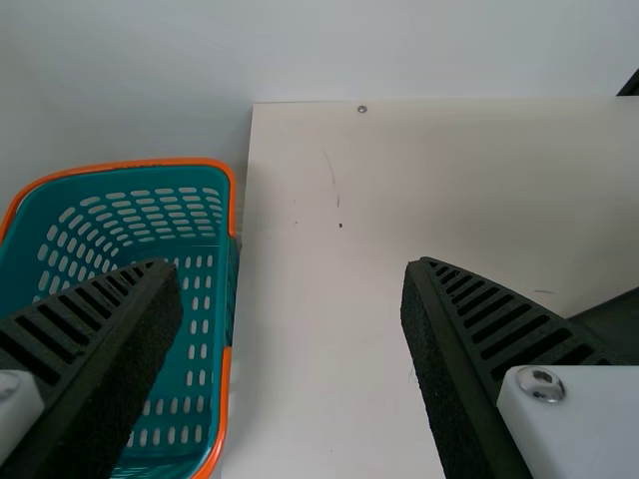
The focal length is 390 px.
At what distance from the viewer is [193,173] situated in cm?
47.7

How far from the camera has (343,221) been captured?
19.39 inches

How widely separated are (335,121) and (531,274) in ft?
1.080

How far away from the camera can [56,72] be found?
21.02 inches

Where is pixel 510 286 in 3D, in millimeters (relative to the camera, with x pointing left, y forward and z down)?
(-223, 451, 62)

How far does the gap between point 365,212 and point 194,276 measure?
10.39 inches

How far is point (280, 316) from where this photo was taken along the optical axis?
439 mm

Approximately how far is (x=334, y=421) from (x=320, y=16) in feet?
1.517

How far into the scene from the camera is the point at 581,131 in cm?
55.3

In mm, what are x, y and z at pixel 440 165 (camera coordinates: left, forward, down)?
(-165, 529, -93)

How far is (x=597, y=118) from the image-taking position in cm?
56.4

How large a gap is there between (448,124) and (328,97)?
179mm

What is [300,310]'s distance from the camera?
1.449 feet

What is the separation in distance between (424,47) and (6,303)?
1.879ft

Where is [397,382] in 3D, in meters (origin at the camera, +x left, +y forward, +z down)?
(-0.082, 0.406, 0.156)

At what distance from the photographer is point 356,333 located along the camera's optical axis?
0.429 metres

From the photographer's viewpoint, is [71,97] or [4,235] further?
[71,97]

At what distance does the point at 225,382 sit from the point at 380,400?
0.526 feet

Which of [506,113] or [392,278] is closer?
[392,278]

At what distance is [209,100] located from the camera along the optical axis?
0.579 meters

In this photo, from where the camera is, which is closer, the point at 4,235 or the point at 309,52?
the point at 4,235
